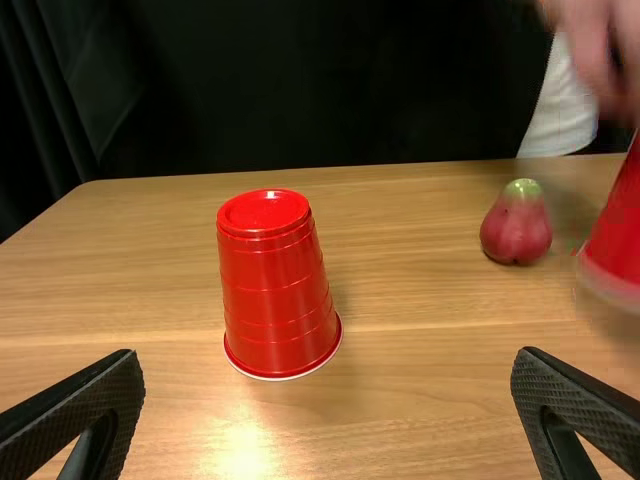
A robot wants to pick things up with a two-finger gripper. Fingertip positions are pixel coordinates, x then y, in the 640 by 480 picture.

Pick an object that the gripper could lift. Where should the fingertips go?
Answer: [[203, 264], [335, 243]]

